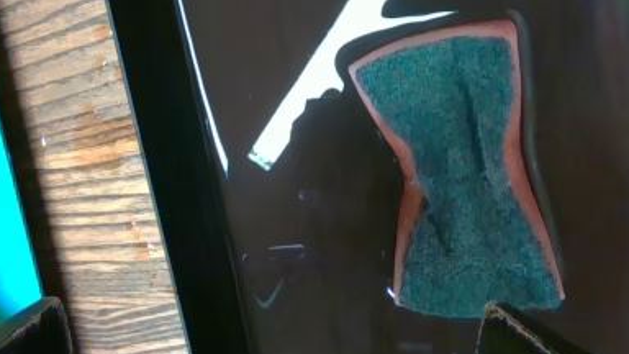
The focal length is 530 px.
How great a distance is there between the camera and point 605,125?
0.184 m

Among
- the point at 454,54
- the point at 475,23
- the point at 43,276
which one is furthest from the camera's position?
the point at 43,276

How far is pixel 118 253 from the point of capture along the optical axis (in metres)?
0.228

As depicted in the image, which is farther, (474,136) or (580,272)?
(580,272)

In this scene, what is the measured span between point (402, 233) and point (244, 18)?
3.76 inches

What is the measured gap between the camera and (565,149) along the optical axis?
18.8 centimetres

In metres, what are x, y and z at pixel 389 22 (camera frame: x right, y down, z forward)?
(0.026, -0.055, 0.186)

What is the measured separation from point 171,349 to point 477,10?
18.5 cm

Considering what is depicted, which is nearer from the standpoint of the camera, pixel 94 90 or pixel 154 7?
pixel 154 7

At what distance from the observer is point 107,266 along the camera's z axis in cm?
23.0

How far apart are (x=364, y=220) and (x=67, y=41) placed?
0.140 m

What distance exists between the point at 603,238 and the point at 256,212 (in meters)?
0.124

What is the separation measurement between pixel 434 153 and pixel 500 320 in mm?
85

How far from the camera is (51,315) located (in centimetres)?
8.8

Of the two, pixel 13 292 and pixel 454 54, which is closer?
pixel 454 54

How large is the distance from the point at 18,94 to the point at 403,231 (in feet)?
0.557

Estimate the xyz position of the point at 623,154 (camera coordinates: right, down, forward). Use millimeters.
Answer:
(103, -8, 186)

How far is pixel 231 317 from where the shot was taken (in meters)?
0.213

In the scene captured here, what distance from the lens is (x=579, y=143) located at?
0.187m

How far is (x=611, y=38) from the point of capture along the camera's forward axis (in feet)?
0.582

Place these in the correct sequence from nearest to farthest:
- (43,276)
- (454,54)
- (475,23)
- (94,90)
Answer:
(454,54) < (475,23) < (94,90) < (43,276)

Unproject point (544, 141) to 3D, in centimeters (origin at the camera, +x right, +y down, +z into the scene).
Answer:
(7.8, -1.2, 18.8)

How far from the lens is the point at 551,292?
0.579ft
